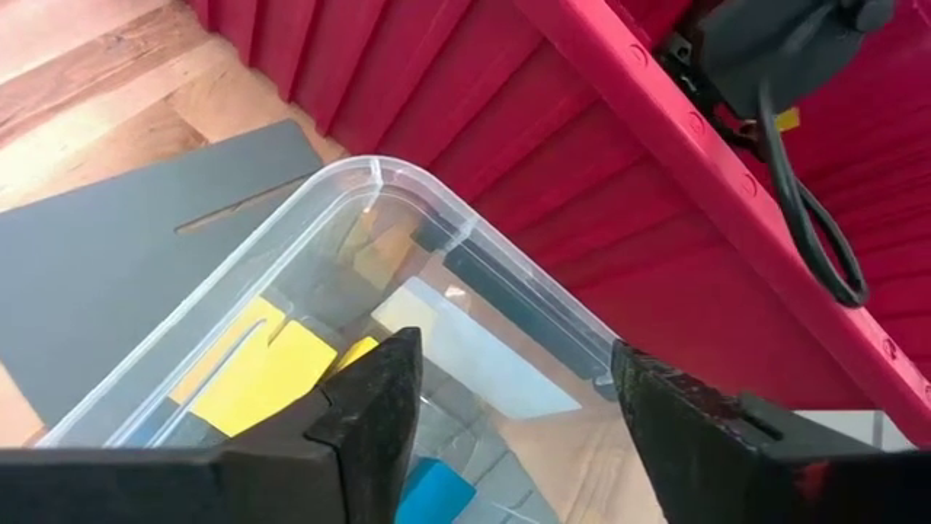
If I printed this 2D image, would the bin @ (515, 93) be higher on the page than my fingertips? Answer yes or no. Yes.
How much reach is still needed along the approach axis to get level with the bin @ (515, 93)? 12.5 centimetres.
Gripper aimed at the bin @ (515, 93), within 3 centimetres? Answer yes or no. No.
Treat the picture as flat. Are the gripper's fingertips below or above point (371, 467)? Above.
